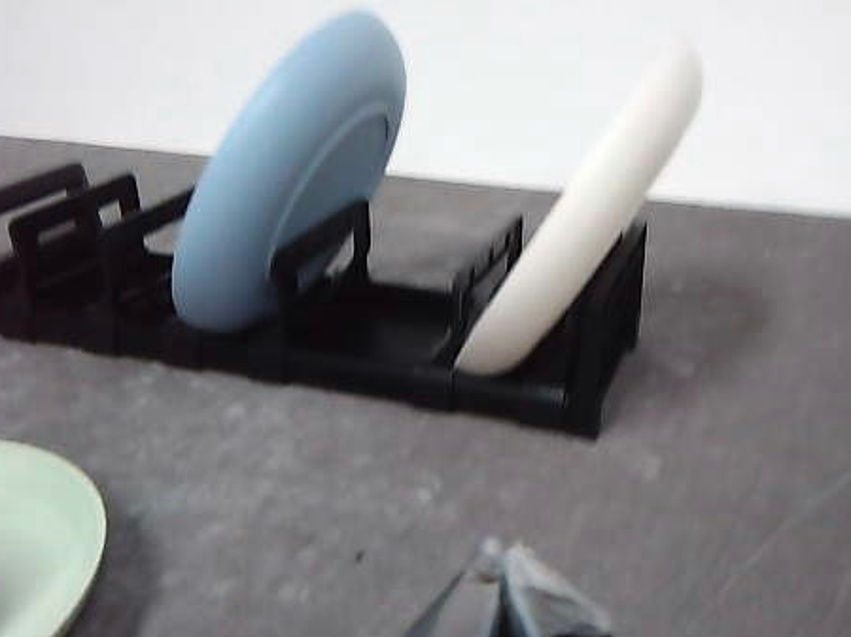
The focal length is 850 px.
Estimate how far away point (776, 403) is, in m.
0.460
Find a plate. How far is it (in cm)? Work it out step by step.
Location: (307, 148)
Edge pixels: (181, 316), (392, 39)
Size in pixels = √((392 - 181)² + (316 - 39)²) = 348 px
Actual size ≈ 17.8 cm
Depth = focal length · actual size / size in pixels = 850 · 17.8 / 348 = 43.5 cm
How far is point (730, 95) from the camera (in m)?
0.703
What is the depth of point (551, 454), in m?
0.419
